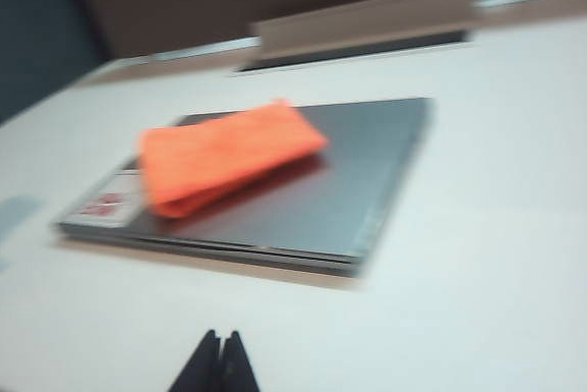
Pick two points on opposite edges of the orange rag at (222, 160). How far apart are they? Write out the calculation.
True span ≈ 16.7 cm
Endpoints: (143, 178), (325, 137)
Apparent span = √((325 - 143)² + (178 - 137)²) = 187 px
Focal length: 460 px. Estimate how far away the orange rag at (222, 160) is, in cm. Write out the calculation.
Depth = focal length × true span / apparent span = 460 × 16.7 / 187 = 41.1 cm
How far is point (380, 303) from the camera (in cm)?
28.2
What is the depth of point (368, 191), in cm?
35.0
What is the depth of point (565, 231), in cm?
28.7
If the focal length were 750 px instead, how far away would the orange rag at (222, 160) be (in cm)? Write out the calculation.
Depth = focal length × true span / apparent span = 750 × 16.7 / 187 = 67.0 cm
